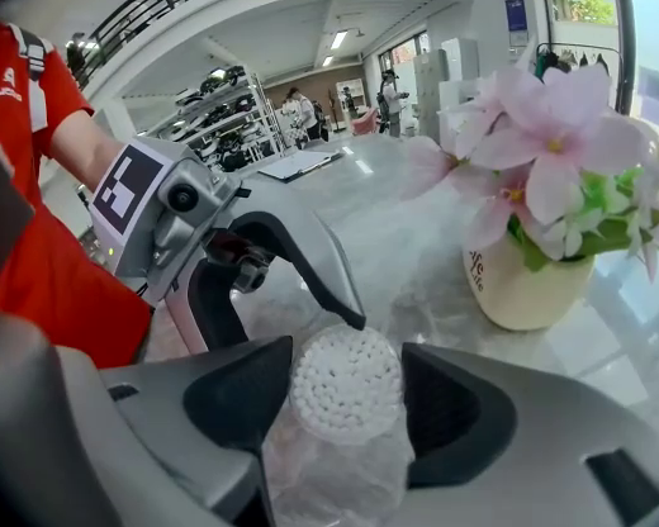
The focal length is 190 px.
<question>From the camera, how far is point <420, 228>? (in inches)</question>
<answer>Around 9.4 inches.</answer>
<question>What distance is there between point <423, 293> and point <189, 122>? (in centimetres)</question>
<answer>~305.7 centimetres</answer>
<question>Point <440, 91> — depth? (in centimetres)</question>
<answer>I'd say 182.0 centimetres.</answer>
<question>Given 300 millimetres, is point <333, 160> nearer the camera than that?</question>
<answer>no</answer>
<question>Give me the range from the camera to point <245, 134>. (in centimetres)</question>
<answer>About 201.5 centimetres.</answer>
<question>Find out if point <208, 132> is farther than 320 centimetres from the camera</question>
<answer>no</answer>
